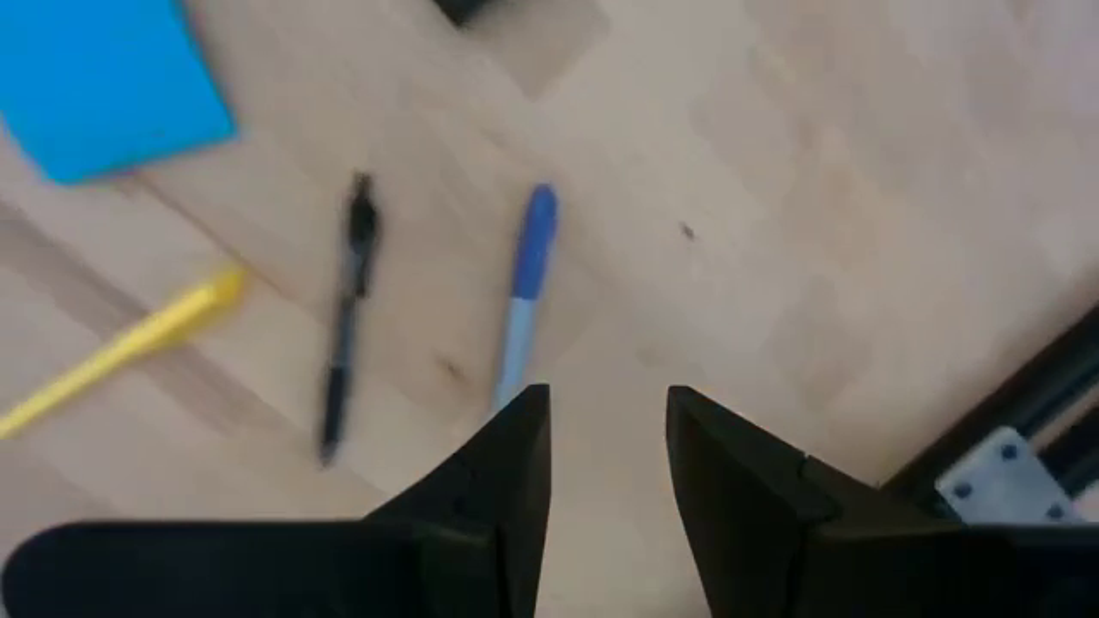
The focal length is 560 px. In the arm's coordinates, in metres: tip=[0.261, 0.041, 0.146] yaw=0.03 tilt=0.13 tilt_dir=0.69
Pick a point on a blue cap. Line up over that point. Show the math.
Blue cap: at (521, 289)
Spot straight below the gripper: (540, 262)
Gap right in the image ≈ -0.009 m
Gap up in the image ≈ -0.013 m
Image right, in the arm's axes = (cos(yaw), sin(yaw)) = (cos(0.03), sin(0.03)) = (1.000, 0.030)
Image up, in the arm's axes = (-sin(yaw), cos(yaw)) = (-0.030, 1.000)
Move = gap right × image right + gap up × image up = -0.009 × (1.000, 0.030) + (-0.013) × (-0.030, 1.000) = (-0.009, -0.013) m
Goal = tip + move = (0.261, 0.041) + (-0.009, -0.013) = (0.252, 0.028) m
Distance to move = √((-0.009)² + (-0.013)²) = 0.016 m
Lined up before moving (within 0.02 m)? 0.016 < 0.02, so yes
